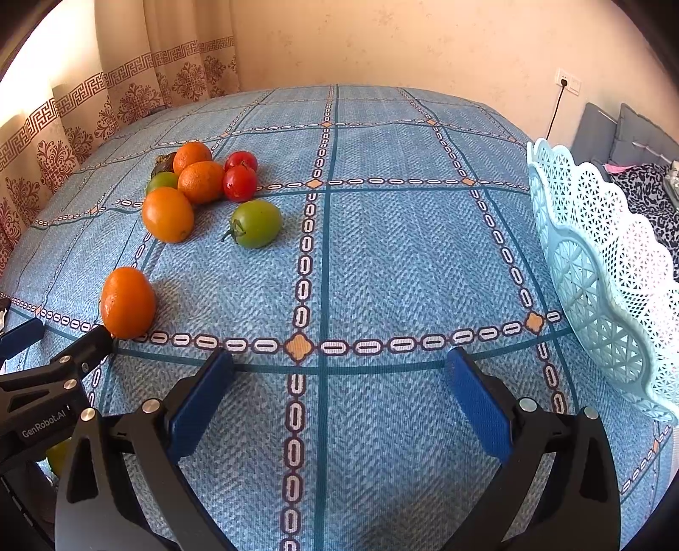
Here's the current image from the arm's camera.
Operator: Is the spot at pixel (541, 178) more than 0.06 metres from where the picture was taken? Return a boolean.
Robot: true
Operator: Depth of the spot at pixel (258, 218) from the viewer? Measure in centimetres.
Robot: That's 13.8 centimetres.
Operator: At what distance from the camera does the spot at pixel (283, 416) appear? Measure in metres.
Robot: The depth is 0.097 metres.
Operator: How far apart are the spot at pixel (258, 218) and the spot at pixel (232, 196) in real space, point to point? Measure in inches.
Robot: 2.1 inches or so.
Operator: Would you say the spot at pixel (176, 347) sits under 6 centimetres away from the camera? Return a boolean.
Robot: false
